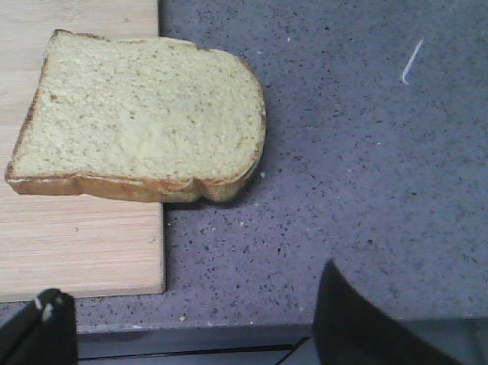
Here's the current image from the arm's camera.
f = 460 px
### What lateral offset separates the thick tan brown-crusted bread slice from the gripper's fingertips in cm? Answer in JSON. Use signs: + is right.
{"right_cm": -2.6}

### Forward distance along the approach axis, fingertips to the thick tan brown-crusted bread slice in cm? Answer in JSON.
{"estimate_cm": 17.5}

